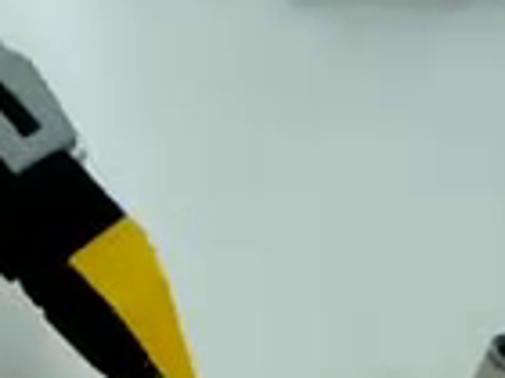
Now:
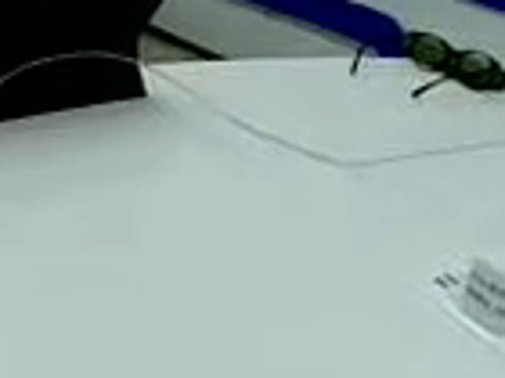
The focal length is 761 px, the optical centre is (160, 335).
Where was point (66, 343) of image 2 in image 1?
[462, 201]
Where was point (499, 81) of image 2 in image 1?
out of view
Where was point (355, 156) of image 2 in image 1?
out of view
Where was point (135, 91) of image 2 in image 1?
out of view
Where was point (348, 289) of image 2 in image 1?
out of view
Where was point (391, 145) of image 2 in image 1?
out of view
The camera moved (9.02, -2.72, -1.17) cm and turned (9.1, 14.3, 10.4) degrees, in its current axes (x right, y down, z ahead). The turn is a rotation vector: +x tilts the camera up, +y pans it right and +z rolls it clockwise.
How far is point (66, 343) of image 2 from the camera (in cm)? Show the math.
Match in image 1: (462, 201)
Lens distortion: too large to triangulate
Depth ≈ 36.5 cm
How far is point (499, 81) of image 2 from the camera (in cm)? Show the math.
Match in image 1: out of view, so can't triangulate
Depth ≈ 88.0 cm
